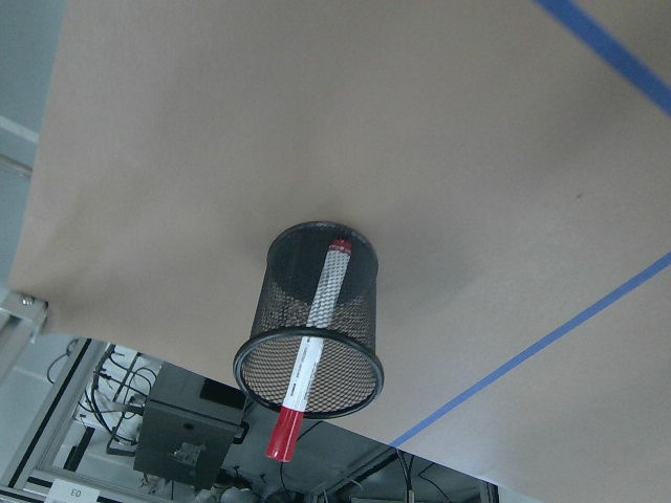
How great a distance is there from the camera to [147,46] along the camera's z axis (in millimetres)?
265

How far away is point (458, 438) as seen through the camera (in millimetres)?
521

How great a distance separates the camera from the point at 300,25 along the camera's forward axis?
0.253 meters

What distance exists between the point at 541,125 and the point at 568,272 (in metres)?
0.127

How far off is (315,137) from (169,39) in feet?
0.314

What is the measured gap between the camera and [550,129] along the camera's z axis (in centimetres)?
28.2

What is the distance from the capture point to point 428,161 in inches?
11.89

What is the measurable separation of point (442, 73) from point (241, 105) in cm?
11.6

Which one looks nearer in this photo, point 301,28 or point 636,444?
point 301,28

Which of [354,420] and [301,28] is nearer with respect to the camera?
[301,28]

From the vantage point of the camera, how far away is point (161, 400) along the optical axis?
151.2 cm

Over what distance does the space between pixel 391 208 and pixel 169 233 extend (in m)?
0.163

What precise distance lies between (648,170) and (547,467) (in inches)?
15.42

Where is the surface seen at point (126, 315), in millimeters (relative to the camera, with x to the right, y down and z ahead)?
(-182, 54, 424)

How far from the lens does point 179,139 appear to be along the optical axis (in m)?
0.304

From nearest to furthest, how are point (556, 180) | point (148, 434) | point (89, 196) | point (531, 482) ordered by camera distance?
point (556, 180)
point (89, 196)
point (531, 482)
point (148, 434)

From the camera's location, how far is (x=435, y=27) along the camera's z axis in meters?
0.249

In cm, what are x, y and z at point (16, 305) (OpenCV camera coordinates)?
(-25.8, 4.2, 39.2)

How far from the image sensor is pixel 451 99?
27.4cm

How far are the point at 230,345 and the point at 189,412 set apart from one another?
1.204 m

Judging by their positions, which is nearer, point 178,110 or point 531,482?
point 178,110

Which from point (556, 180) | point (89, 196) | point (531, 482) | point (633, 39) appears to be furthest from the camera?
point (531, 482)

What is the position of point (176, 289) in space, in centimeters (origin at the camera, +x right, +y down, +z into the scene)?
(-13.0, 3.0, 39.7)
